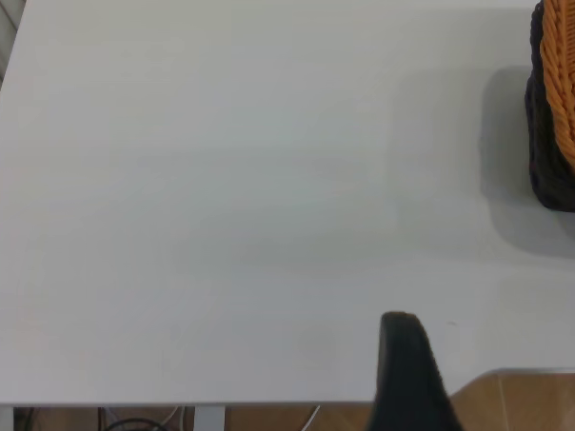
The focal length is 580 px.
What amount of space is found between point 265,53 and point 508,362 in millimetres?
370

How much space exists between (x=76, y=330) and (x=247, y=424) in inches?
31.70

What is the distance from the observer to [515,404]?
3.876ft

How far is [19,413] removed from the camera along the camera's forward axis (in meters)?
1.256

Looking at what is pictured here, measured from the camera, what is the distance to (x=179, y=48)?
600 millimetres

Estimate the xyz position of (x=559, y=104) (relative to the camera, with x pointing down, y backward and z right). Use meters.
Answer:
(-0.082, -0.432, 0.201)

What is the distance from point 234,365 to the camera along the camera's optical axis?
45.9 cm

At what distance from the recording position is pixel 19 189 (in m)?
0.532

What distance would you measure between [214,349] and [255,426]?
2.629 feet

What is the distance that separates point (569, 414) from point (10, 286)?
1.102 m

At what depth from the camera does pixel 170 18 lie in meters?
0.618

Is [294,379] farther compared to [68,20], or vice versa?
[68,20]

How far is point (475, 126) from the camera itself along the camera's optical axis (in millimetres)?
557

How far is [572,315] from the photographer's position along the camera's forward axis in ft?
1.559

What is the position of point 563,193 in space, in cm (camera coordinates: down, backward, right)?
(-1.7, -45.7, 21.6)

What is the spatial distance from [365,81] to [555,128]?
0.665 ft

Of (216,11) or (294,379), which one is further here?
(216,11)

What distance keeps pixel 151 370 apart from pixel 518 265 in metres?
0.314

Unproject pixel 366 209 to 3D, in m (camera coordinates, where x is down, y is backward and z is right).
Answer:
(-0.005, -0.520, 0.070)

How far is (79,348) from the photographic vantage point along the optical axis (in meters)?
0.468
